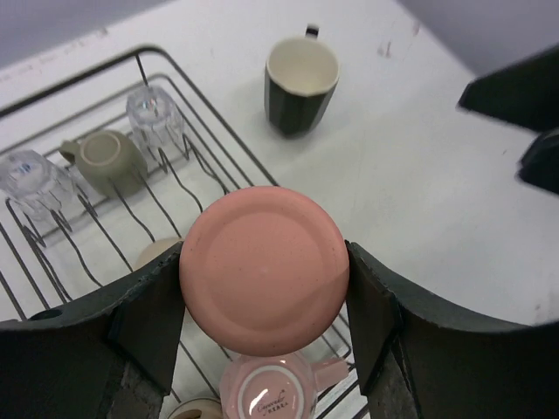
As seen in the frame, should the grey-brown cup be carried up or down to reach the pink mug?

Down.

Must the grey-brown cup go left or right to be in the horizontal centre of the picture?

Right.

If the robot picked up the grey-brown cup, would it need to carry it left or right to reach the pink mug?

Right.

